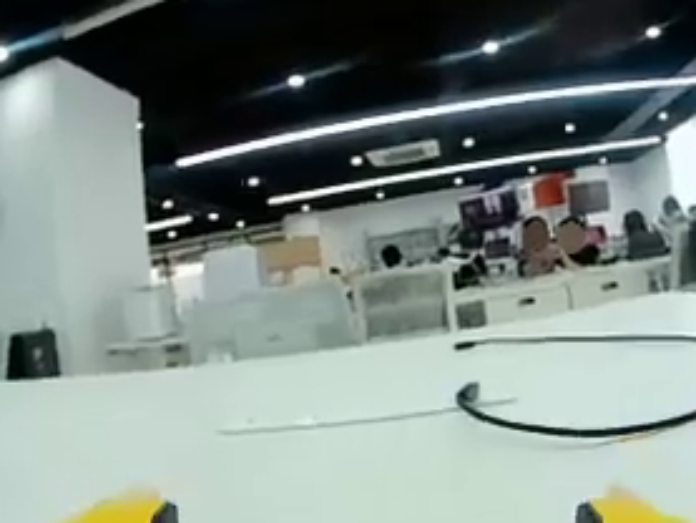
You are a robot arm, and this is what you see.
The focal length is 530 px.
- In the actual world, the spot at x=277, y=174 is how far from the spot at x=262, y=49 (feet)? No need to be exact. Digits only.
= 5
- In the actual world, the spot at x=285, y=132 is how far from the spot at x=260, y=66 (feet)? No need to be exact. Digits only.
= 3
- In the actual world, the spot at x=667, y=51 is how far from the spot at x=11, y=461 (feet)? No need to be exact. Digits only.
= 20
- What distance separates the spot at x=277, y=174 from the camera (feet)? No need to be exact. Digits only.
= 18
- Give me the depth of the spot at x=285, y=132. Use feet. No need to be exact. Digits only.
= 17
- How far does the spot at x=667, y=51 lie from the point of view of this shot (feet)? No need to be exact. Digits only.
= 15
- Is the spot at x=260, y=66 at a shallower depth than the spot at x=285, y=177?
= Yes.
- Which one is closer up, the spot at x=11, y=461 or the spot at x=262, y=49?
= spot at x=11, y=461
